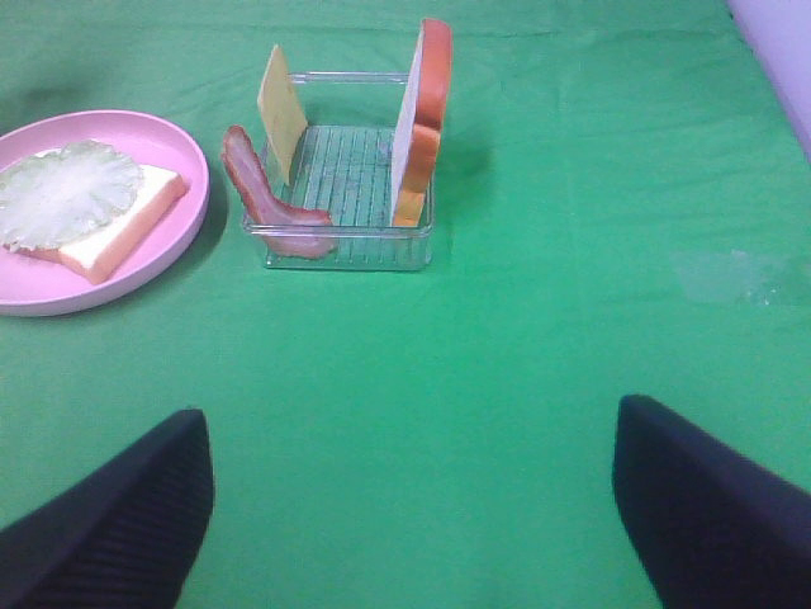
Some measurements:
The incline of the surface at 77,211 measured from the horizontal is 12 degrees.
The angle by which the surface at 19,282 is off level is 1 degree.
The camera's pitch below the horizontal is 53 degrees.
